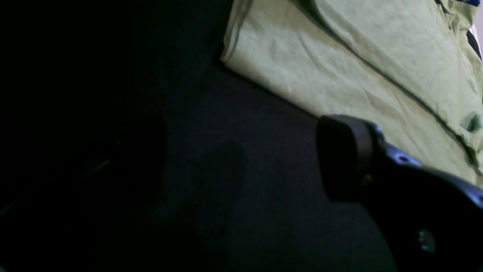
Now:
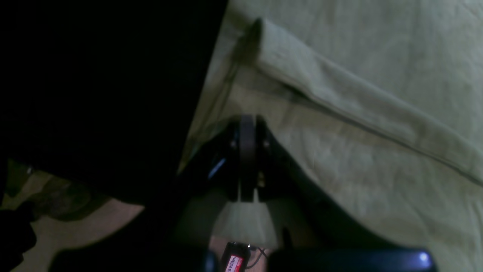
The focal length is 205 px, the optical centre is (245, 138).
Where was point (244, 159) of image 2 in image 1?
moved
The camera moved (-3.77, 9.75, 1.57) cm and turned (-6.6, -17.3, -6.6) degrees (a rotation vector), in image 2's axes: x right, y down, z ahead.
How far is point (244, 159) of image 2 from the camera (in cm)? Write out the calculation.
In image 1: it moved, so can't triangulate
Estimated depth ~ 9.6 cm
